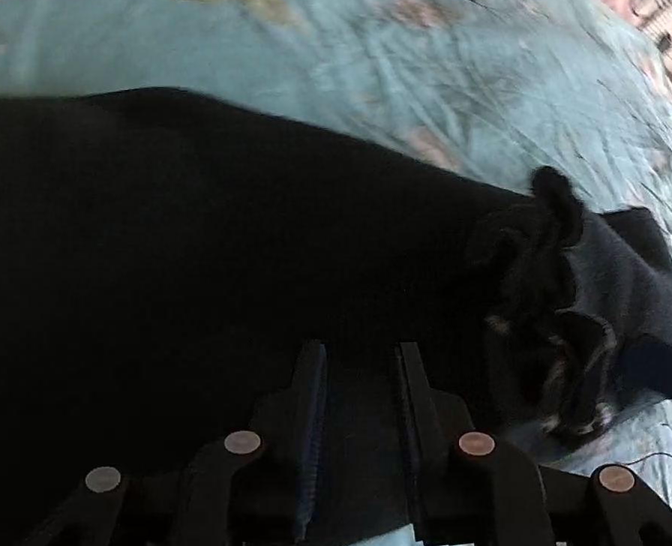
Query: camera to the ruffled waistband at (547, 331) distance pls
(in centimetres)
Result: 15.6
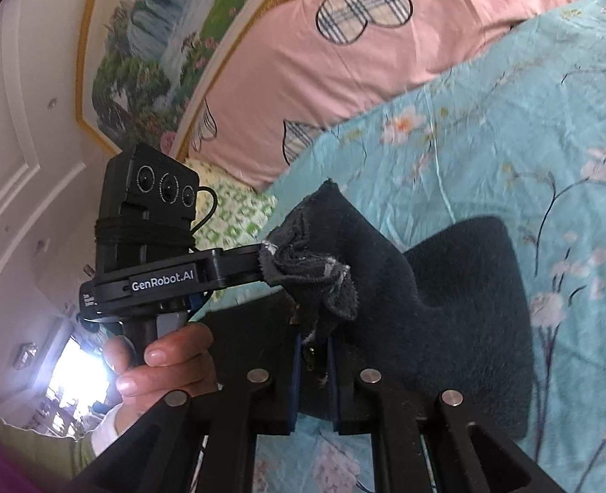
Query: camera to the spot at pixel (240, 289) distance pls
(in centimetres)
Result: 57.5
